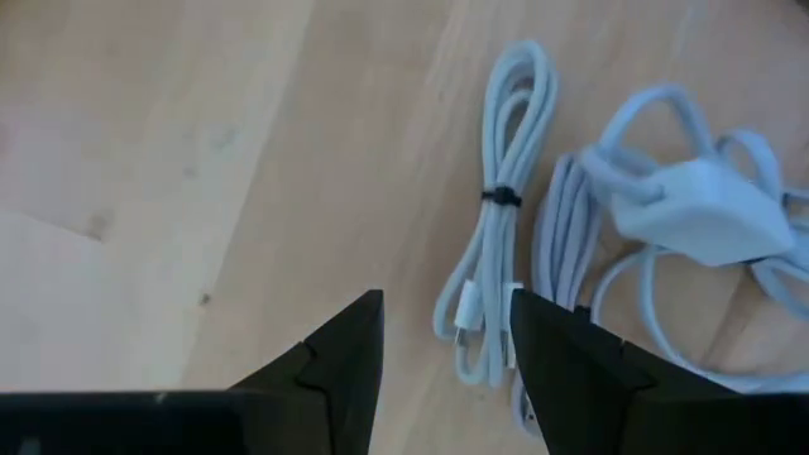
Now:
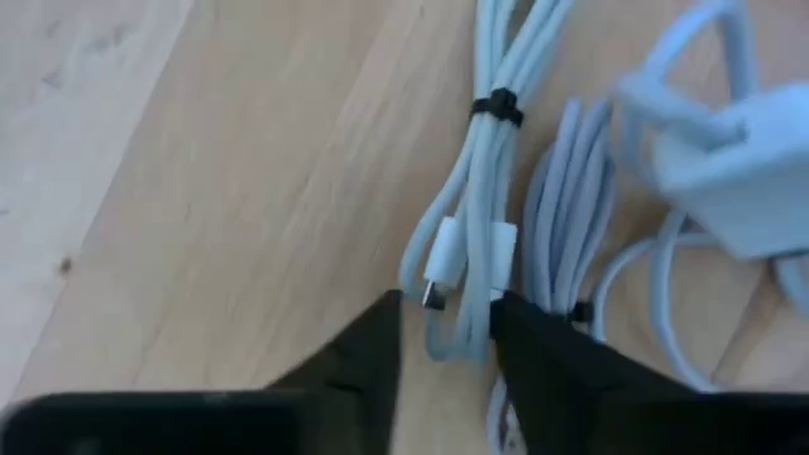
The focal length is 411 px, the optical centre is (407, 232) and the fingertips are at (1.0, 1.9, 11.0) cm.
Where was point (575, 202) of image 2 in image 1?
[566, 237]
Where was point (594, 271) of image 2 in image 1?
[591, 279]
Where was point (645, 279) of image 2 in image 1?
[633, 285]
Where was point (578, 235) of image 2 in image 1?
[570, 260]
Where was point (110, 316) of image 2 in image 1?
[236, 333]
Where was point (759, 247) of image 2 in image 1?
[717, 261]
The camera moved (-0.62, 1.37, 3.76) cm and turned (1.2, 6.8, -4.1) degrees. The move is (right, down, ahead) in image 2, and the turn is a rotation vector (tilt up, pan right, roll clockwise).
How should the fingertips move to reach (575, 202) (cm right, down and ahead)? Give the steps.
Same point in image 1: (566, 237)
Lens distortion: small
With the camera's turn undone = (566, 237) rotated by (-1.2, -6.8, 4.1) degrees = (511, 255)
Shift in x = 511 - 575 = -64 px
Pixels from centre = 511 - 407 = 104 px
Depth = (focal length × move right - pixels from centre × move ahead) / shift = (411 × (-0.62) - 104 × 3.76) / (-64) = (-254.82 - 391.04) / (-64) = -645.86 / (-64) = 10.1 cm
Right of the camera = (x - centre x) × depth / focal length = (575 - 407) × 10.1 / 411 = 4.1 cm
Down from the camera = (y - centre y) × depth / focal length = (202 - 232) × 10.1 / 411 = -0.7 cm
From the fingertips = (right, down, depth) - fingertips = (4.1, -0.7, 10.1) - (1.0, 1.9, 11.0) = (3.1, -2.6, -0.9) cm
Is that point where the fingertips would close? no
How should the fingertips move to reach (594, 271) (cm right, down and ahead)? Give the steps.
Same point in image 1: (591, 279)
Lens distortion: small
With the camera's turn undone = (591, 279) rotated by (-1.2, -6.8, 4.1) degrees = (532, 296)
Shift in x = 532 - 594 = -62 px
Pixels from centre = 532 - 407 = 125 px
Depth = (focal length × move right - pixels from centre × move ahead) / shift = (411 × (-0.62) - 125 × 3.76) / (-62) = (-254.82 - 470) / (-62) = -724.82 / (-62) = 11.7 cm
Right of the camera = (x - centre x) × depth / focal length = (594 - 407) × 11.7 / 411 = 5.3 cm
Down from the camera = (y - centre y) × depth / focal length = (271 - 232) × 11.7 / 411 = 1.1 cm
From the fingertips = (right, down, depth) - fingertips = (5.3, 1.1, 11.7) - (1.0, 1.9, 11.0) = (4.3, -0.8, 0.7) cm
Is that point where the fingertips would close? maybe
